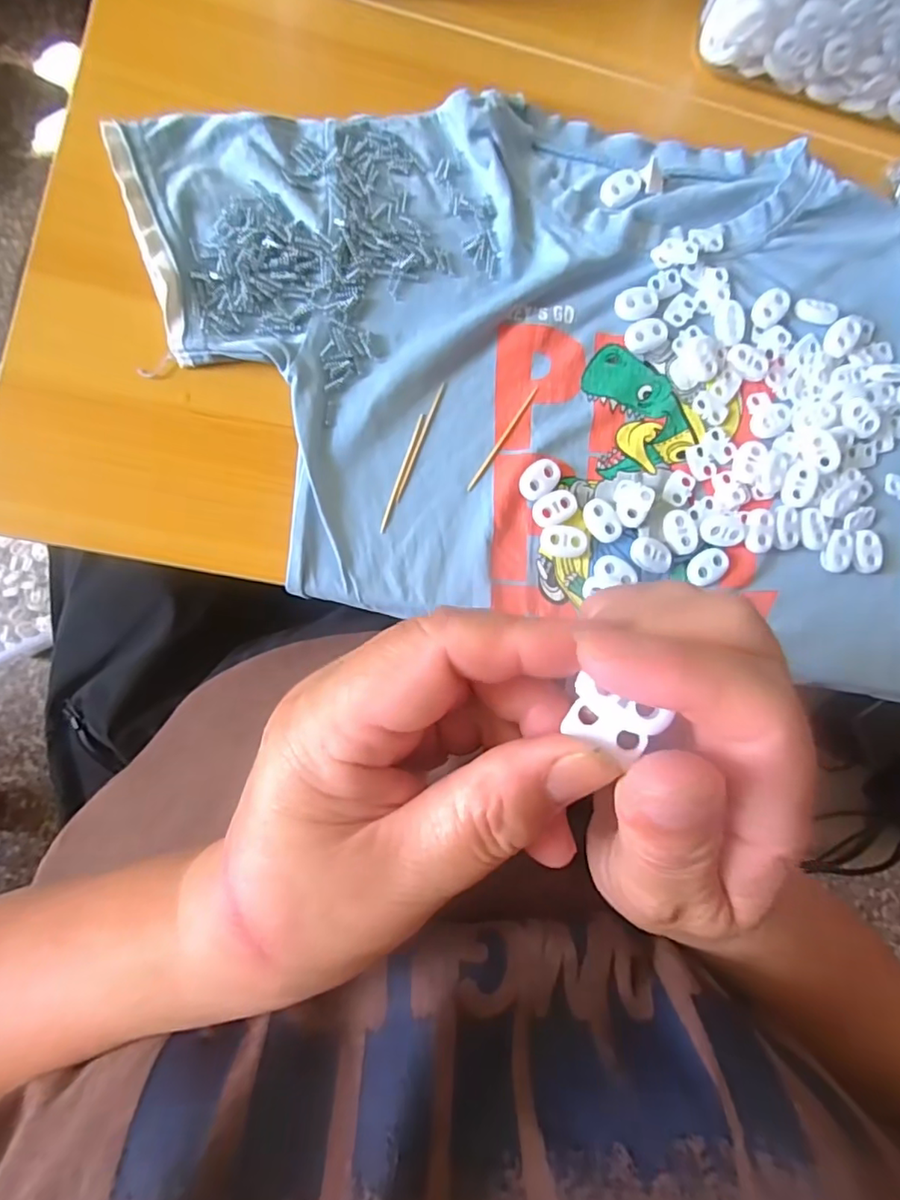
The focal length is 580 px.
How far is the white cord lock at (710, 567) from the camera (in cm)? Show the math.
Edge pixels: (686, 567), (729, 566)
Physical size ≈ 2.1 cm
Apparent size = √((729 − 686)² + (567 − 566)²) = 43 px
Distance = focal length × physical size ÷ apparent size = 580 × 2.1 ÷ 43 = 28.3 cm
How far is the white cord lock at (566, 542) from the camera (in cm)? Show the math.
Edge pixels: (539, 542), (588, 542)
Physical size ≈ 2.3 cm
Apparent size = 588 − 539 = 49 px
Distance = focal length × physical size ÷ apparent size = 580 × 2.3 ÷ 49 = 27.2 cm
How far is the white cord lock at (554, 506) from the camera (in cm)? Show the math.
Edge pixels: (533, 519), (576, 497)
Physical size ≈ 2.3 cm
Apparent size = √((576 − 533)² + (519 − 497)²) = 48 px
Distance = focal length × physical size ÷ apparent size = 580 × 2.3 ÷ 48 = 27.8 cm
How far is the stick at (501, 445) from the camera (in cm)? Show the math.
Edge pixels: (537, 387), (468, 492)
Physical size ≈ 6.1 cm
Apparent size = √((537 − 468)² + (492 − 387)²) = 126 px
Distance = focal length × physical size ÷ apparent size = 580 × 6.1 ÷ 126 = 28.1 cm
